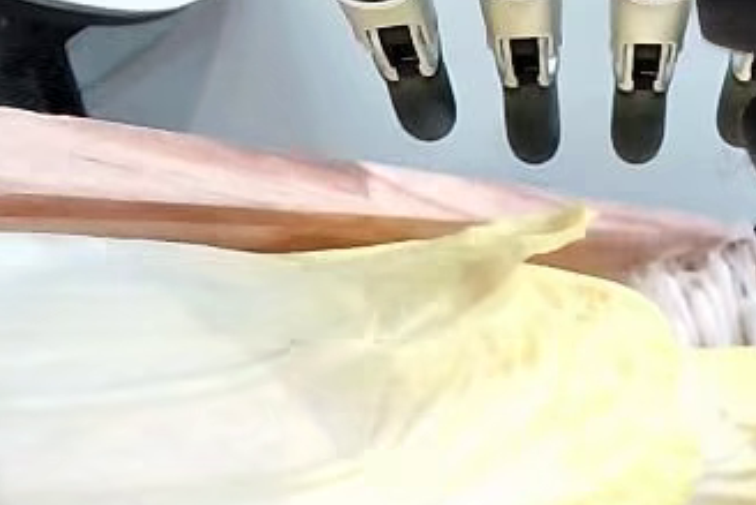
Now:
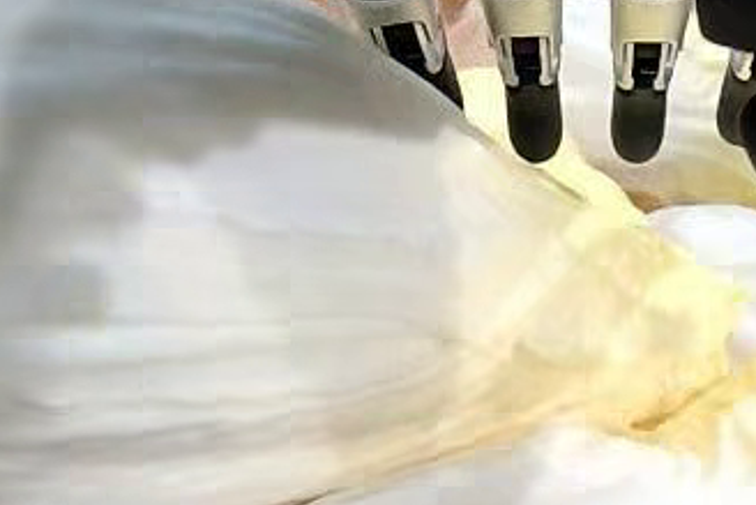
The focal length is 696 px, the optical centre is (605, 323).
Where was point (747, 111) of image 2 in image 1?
on the gripper
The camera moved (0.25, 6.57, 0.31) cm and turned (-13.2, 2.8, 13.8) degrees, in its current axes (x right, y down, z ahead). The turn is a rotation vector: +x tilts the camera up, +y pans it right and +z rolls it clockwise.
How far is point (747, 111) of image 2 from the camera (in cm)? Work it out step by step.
Same point in image 1: it moves with the camera, so can't triangulate
Depth by eye ≈ 6.8 cm
